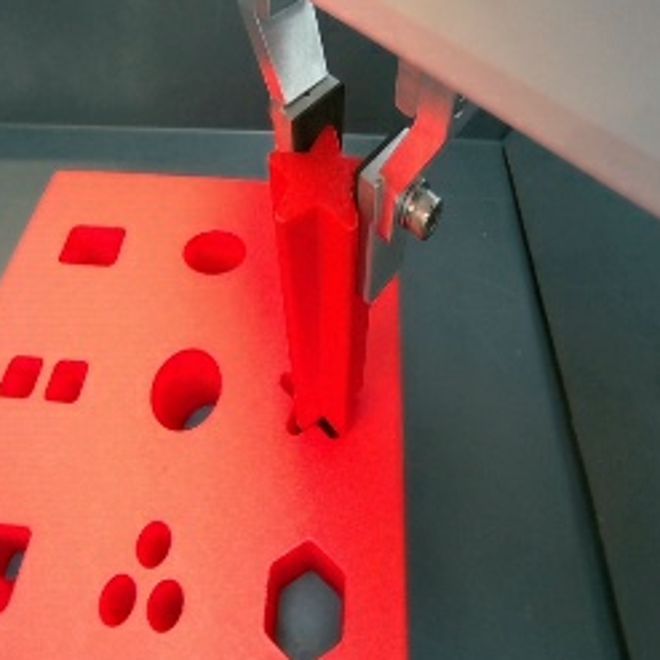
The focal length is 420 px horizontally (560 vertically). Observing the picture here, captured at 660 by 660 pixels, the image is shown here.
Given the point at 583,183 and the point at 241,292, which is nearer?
the point at 241,292

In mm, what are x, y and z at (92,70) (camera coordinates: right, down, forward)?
(-205, -168, 352)

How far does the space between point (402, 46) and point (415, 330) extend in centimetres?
22.3

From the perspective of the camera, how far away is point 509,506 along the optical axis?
0.787 ft

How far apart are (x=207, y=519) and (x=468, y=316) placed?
0.202m

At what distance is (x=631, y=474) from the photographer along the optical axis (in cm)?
22.2

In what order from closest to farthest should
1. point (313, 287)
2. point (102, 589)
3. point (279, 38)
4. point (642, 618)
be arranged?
1. point (279, 38)
2. point (313, 287)
3. point (102, 589)
4. point (642, 618)

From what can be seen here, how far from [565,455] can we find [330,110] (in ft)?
0.708

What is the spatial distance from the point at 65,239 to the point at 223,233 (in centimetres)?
9.7

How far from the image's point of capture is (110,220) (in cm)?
25.8

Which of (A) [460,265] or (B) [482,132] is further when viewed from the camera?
(B) [482,132]

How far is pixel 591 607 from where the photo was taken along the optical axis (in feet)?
0.717

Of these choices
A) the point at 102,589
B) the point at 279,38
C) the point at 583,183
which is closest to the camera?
the point at 279,38

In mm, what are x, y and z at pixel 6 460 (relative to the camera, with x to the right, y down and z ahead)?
(-153, 46, 192)

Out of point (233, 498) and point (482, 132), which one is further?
point (482, 132)

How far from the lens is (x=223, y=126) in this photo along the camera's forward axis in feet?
1.240

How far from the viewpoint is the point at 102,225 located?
257 mm

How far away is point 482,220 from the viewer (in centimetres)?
33.5

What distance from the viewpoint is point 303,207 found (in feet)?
0.397

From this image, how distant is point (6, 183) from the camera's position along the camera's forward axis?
0.346 m

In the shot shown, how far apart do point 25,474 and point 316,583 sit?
0.146m

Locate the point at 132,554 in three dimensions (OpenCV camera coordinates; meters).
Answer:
(-0.085, 0.072, 0.176)

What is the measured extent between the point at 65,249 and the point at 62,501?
123 mm
